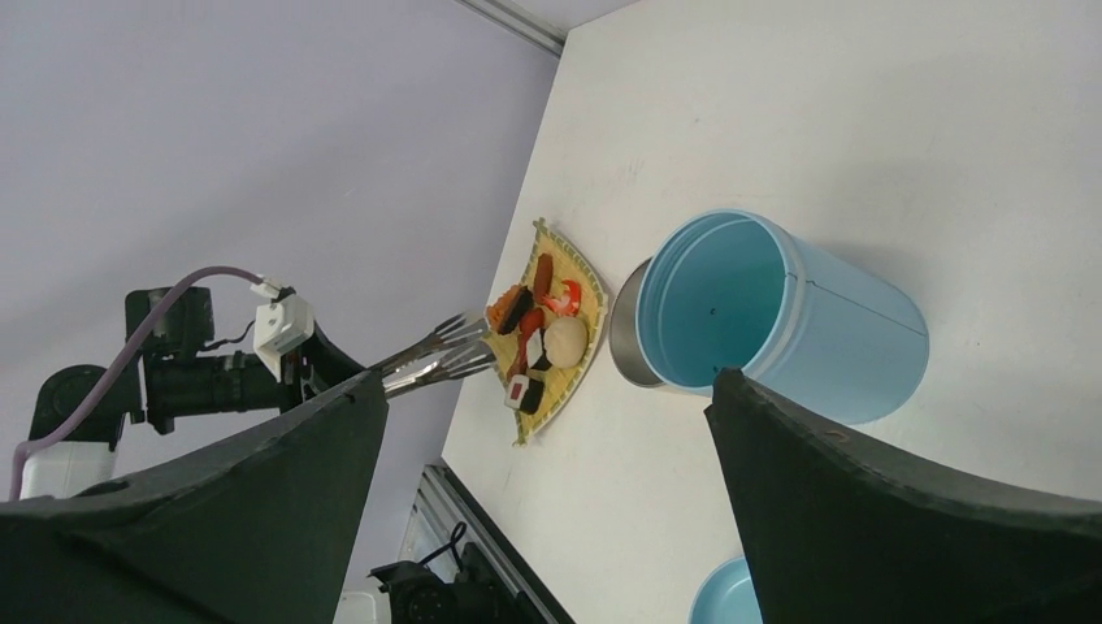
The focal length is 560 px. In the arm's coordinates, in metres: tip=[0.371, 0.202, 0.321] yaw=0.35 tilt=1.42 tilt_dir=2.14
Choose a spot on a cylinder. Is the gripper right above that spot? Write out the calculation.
Cylinder: pixel (792, 312)
Where the gripper would land: (997, 478)
Offset right in the picture: about -0.017 m
Offset up in the picture: about 0.068 m
Picture right, in the arm's axes = (cos(yaw), sin(yaw)) = (cos(0.35), sin(0.35)) = (0.939, 0.343)
Picture up, in the arm's axes = (-sin(yaw), cos(yaw)) = (-0.343, 0.939)
Move = offset right * picture right + offset up * picture up = -0.017 * (0.939, 0.343) + 0.068 * (-0.343, 0.939) = (-0.039, 0.058) m
New position = tip + move = (0.371, 0.202) + (-0.039, 0.058) = (0.332, 0.260) m
Distance to move = sqrt((-0.039)^2 + 0.058^2) = 0.070 m
Lined up (within 0.02 m)? 0.070 >= 0.02, so no
